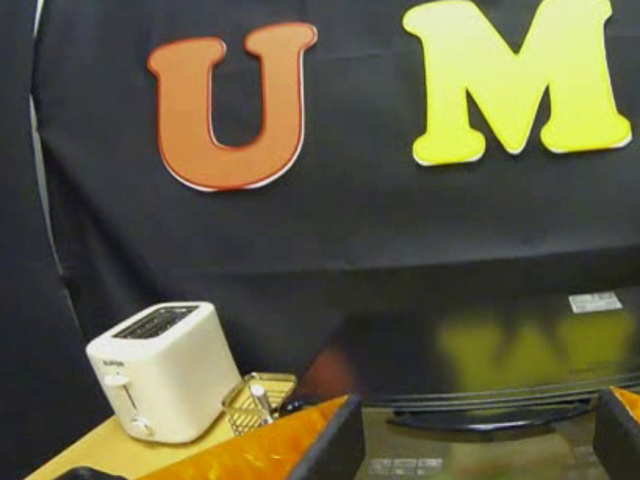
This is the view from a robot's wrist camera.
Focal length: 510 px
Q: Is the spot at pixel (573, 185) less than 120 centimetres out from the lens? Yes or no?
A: Yes
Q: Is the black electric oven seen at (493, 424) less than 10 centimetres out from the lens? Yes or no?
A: No
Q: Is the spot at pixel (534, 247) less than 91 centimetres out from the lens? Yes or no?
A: Yes
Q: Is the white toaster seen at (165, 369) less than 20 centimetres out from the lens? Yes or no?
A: No
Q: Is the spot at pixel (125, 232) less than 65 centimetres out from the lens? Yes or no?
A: No
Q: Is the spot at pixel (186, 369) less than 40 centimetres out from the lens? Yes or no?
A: No
